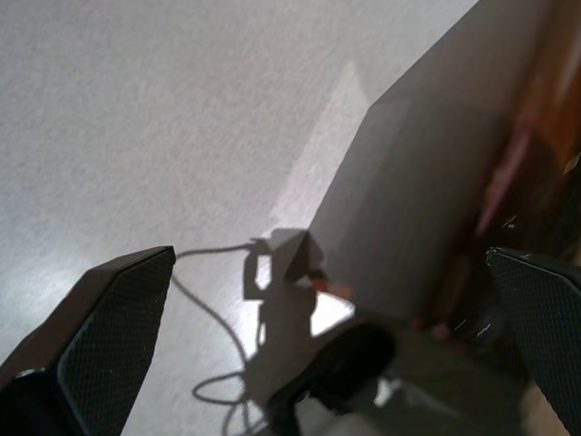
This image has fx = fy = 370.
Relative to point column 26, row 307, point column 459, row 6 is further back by 77 millimetres.
